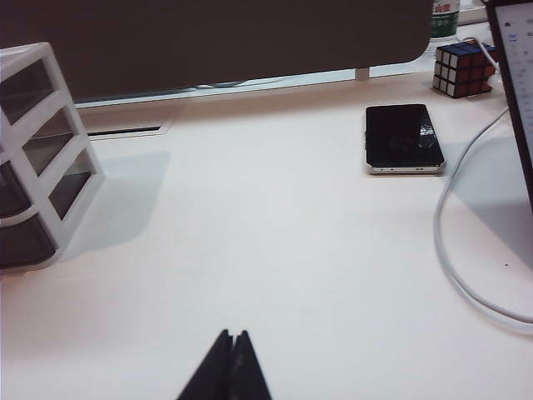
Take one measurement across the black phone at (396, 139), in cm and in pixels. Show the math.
Actual size ≈ 7.6 cm
Endpoints: (365, 139), (437, 139)
Size in pixels = 437 - 365 = 72 px
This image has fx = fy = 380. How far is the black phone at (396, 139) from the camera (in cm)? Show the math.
Distance from the camera = focal length * actual size / size in pixels = 380 * 7.6 / 72 = 40.1 cm
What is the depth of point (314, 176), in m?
0.403
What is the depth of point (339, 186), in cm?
38.0
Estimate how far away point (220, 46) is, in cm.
61.1
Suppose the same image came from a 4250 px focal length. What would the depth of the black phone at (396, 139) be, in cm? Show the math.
Distance from the camera = focal length * actual size / size in pixels = 4250 * 7.6 / 72 = 448.6 cm
